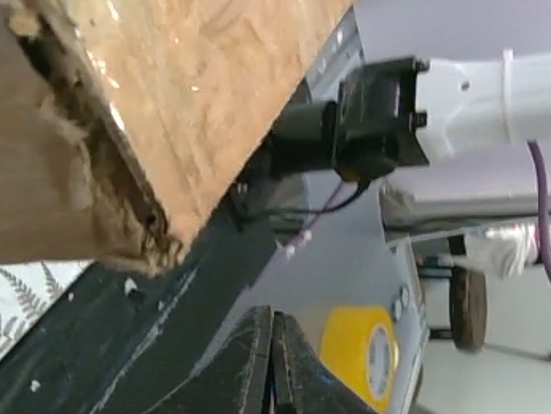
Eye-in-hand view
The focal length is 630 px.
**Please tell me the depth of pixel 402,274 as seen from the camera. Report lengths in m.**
0.928 metres

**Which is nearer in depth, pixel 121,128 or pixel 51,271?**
Pixel 121,128

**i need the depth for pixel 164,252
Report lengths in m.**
0.075 metres

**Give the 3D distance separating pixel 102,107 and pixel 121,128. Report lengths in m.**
0.003 metres

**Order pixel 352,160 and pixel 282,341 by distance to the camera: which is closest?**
Pixel 282,341

